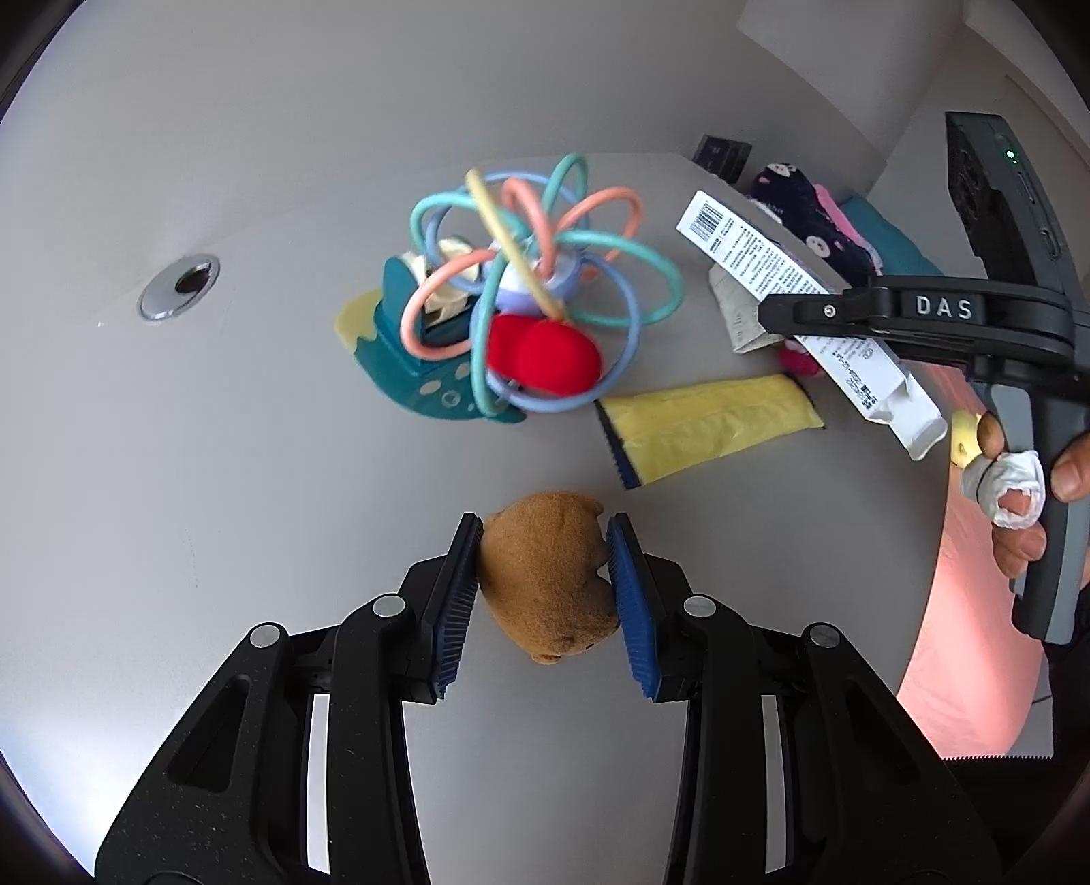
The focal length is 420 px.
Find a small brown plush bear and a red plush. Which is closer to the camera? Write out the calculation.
Small brown plush bear: at (543, 548), depth ≈ 9.8 cm
Red plush: at (543, 355), depth ≈ 15.0 cm
Depths: 9.8 < 15.0
Answer: small brown plush bear
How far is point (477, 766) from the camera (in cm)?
11.3
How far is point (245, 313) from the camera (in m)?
0.190
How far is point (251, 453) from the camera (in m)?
0.152
